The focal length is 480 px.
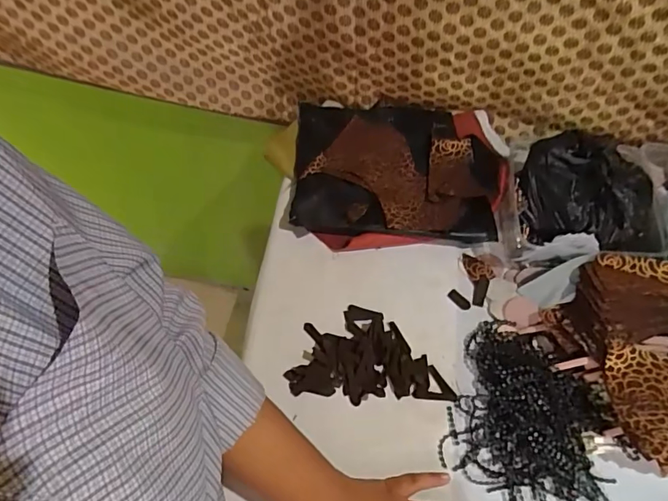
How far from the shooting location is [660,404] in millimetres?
438

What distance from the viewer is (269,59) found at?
0.678m

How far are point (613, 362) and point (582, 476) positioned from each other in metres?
0.110

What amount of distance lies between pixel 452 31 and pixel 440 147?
13.9 centimetres

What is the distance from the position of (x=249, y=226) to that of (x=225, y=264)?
0.570 ft

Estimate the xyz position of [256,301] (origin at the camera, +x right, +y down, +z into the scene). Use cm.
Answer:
(-8.5, 5.6, 51.7)

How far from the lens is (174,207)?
3.585ft

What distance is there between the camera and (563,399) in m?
0.480

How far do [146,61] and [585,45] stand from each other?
597mm

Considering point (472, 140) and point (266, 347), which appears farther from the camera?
point (472, 140)

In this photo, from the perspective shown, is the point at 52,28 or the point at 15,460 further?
the point at 52,28

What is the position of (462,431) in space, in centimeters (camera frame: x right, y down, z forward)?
(12.6, 18.0, 48.0)

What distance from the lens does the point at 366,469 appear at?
457 millimetres

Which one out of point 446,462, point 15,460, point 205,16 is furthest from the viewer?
point 205,16

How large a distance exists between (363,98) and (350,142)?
0.372 feet

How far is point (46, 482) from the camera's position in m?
0.152

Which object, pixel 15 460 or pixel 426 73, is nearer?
pixel 15 460

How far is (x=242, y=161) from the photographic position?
94.2cm

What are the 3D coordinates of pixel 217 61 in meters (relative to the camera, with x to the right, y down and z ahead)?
(-0.177, -0.285, 0.706)

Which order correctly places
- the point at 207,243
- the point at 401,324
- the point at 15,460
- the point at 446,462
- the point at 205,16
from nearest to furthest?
the point at 15,460 < the point at 446,462 < the point at 401,324 < the point at 205,16 < the point at 207,243

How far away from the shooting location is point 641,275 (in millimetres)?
503

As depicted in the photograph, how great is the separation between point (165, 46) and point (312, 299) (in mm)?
457

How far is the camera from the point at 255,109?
2.480 ft
